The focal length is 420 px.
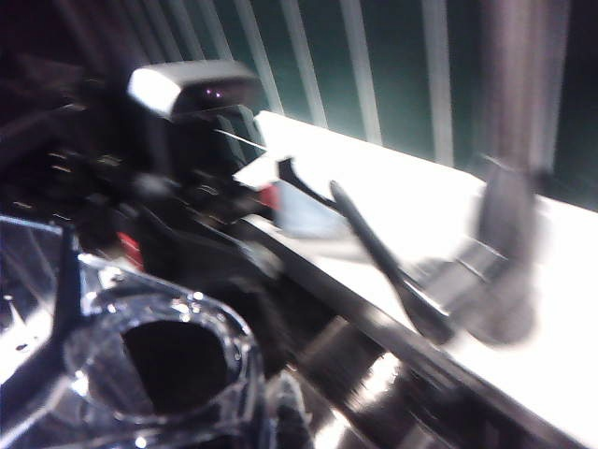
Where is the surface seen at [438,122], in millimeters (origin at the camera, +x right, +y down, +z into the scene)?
(107, -80, 338)

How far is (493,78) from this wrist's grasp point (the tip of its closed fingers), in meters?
0.166

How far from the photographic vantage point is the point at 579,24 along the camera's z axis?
226 mm

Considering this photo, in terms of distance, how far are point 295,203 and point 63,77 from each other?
2.770 ft

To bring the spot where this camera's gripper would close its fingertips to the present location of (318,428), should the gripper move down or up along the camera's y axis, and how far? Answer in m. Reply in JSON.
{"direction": "down", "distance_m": 0.099}

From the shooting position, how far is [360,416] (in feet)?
0.924

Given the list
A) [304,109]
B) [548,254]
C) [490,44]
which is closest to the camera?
[490,44]

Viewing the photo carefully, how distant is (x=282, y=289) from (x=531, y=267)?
0.211 metres

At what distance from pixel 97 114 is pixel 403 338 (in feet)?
0.879

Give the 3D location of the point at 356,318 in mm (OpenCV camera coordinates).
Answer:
(41, 75, 335)

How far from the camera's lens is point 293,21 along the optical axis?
39.7cm

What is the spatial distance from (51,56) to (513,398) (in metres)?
1.007

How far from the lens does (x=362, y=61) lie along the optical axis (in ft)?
1.187

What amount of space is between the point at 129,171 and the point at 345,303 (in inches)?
7.66

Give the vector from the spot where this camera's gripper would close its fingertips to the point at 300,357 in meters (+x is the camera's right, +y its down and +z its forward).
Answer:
(0.006, 0.067, 0.233)

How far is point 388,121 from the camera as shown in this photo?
381mm

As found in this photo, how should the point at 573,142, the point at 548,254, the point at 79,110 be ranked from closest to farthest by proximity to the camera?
the point at 573,142 → the point at 79,110 → the point at 548,254

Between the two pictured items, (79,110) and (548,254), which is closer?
(79,110)

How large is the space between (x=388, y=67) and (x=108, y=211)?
0.243m

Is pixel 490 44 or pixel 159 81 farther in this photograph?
pixel 159 81

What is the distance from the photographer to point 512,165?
0.209 meters

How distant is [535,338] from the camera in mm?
285

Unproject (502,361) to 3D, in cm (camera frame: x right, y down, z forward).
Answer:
(13.1, 9.2, 28.3)

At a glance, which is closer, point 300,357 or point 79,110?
point 79,110

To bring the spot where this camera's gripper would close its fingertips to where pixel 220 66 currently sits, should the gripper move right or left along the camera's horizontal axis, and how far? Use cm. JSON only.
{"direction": "left", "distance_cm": 4.2}

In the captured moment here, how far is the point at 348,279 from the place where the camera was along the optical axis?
14.55 inches

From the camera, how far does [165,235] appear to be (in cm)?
25.1
